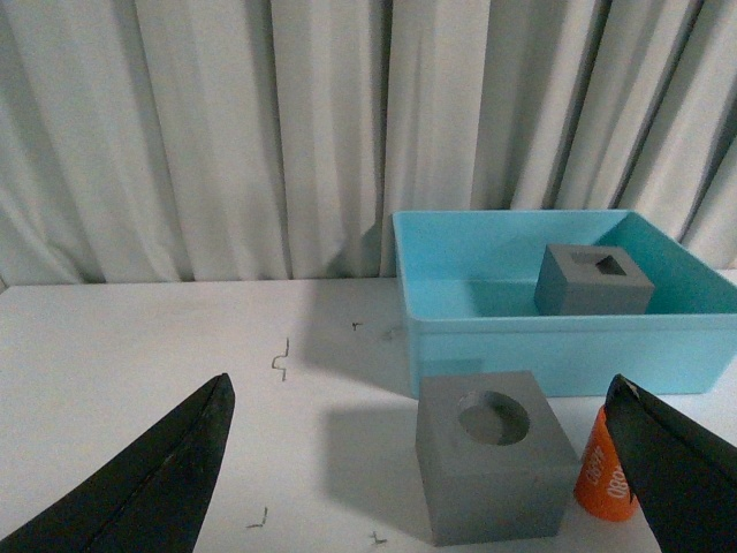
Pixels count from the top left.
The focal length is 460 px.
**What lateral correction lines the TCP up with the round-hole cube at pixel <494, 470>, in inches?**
Right: 2.8 in.

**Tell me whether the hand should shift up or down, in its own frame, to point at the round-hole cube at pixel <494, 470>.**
Down.

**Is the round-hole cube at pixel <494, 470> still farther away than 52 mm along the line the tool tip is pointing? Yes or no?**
Yes.

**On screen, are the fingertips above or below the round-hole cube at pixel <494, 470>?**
Above.

